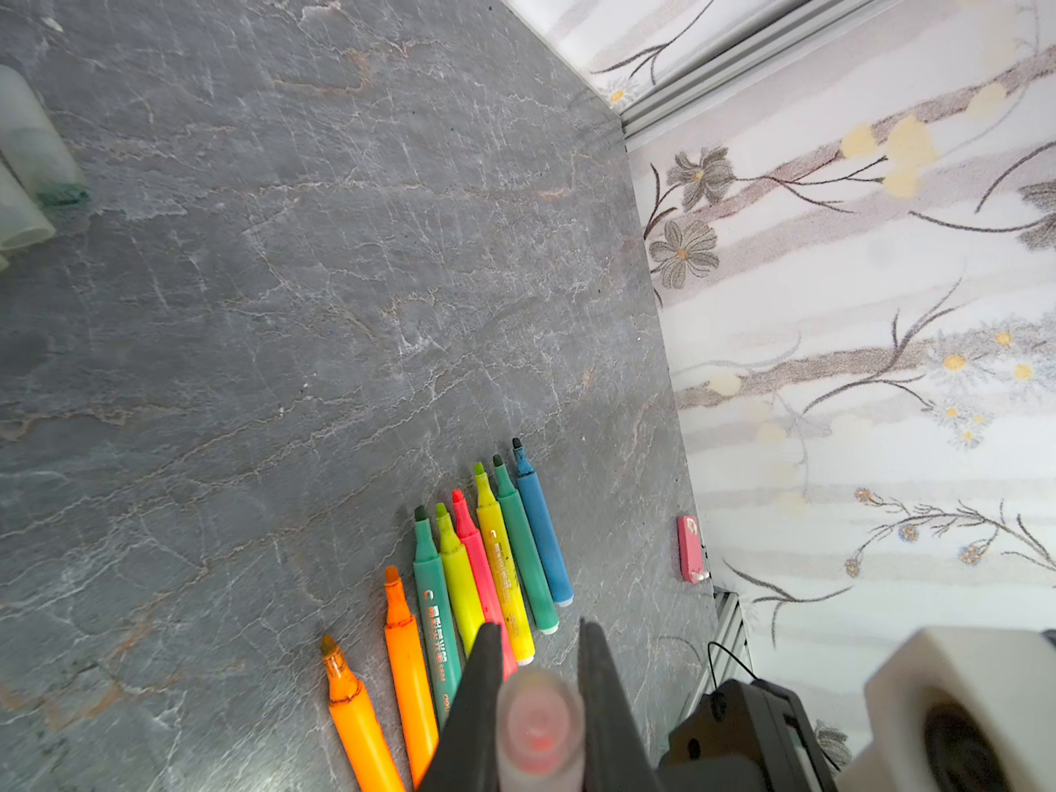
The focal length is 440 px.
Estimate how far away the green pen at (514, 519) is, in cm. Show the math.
True size ≈ 11.9 cm
Edge pixels: (495, 455), (550, 633)
Size in the image = √((550 - 495)² + (633 - 455)²) = 186 px
Depth = focal length × true size / size in the image = 440 × 11.9 / 186 = 28.2 cm
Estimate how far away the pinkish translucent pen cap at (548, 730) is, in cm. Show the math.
True size ≈ 1.3 cm
Edge pixels: (496, 730), (583, 730)
Size in the image = 583 - 496 = 87 px
Depth = focal length × true size / size in the image = 440 × 1.3 / 87 = 6.6 cm
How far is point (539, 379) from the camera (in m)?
0.365
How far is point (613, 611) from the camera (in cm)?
40.0
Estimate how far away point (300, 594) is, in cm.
19.0
